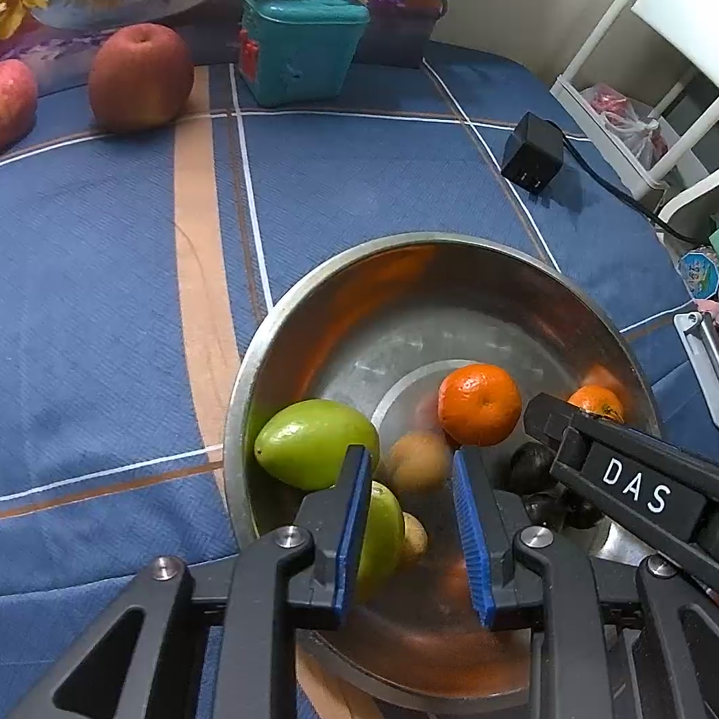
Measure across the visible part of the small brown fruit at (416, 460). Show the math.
Real size ≈ 2.9 cm
Edge pixels: (415, 431), (419, 491)
Size in the image = √((419 - 415)² + (491 - 431)²) = 60 px
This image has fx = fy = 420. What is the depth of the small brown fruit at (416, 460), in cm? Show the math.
Distance = focal length × real size / size in the image = 420 × 2.9 / 60 = 20.3 cm
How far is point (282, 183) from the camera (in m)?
0.236
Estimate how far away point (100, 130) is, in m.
0.204
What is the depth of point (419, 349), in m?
0.221
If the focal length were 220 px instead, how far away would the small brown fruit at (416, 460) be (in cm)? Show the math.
Distance = focal length × real size / size in the image = 220 × 2.9 / 60 = 10.6 cm
